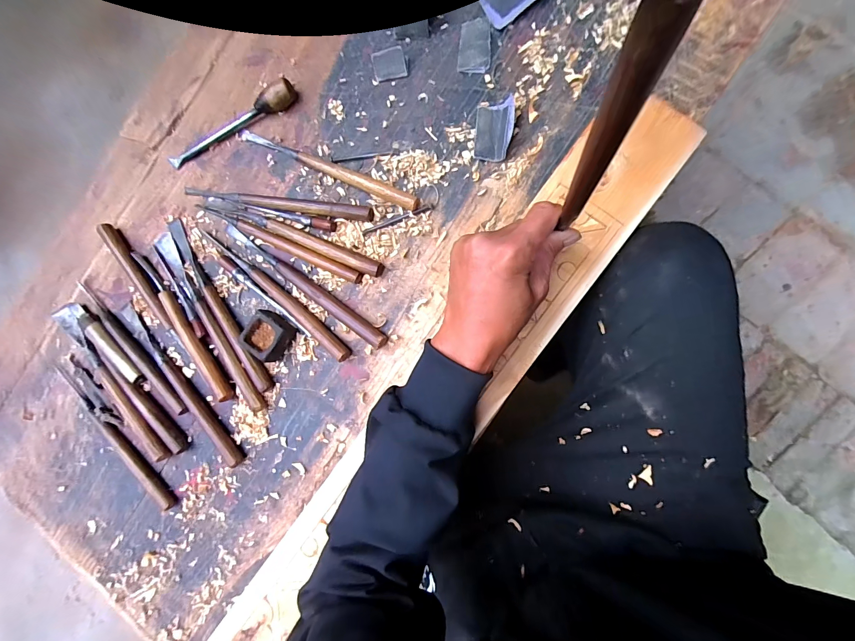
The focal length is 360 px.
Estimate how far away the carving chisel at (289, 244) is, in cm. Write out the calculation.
Opposite edges: (199, 206), (361, 280)
Actual span ≈ 21.5 cm
Span in the image = √((361 - 199)² + (280 - 206)²) = 178 px
Distance = focal length × actual span / span in the image = 360 × 21.5 / 178 = 43.5 cm
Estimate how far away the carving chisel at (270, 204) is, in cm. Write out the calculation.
Opposite edges: (187, 195), (373, 214)
Actual span ≈ 22.5 cm
Span in the image = √((373 - 187)² + (214 - 195)²) = 187 px
Distance = focal length × actual span / span in the image = 360 × 22.5 / 187 = 43.3 cm
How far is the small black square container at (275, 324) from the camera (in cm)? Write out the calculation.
Opposite edges: (282, 317), (253, 356)
Actual span ≈ 5.7 cm
Span in the image = √((282 - 253)² + (356 - 317)²) = 49 px
Distance = focal length × actual span / span in the image = 360 × 5.7 / 49 = 41.9 cm
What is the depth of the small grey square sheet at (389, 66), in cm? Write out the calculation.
Opposite edges: (372, 68), (407, 60)
Actual span ≈ 4.2 cm
Span in the image = √((407 - 372)² + (68 - 60)²) = 36 px
Distance = focal length × actual span / span in the image = 360 × 4.2 / 36 = 42.0 cm
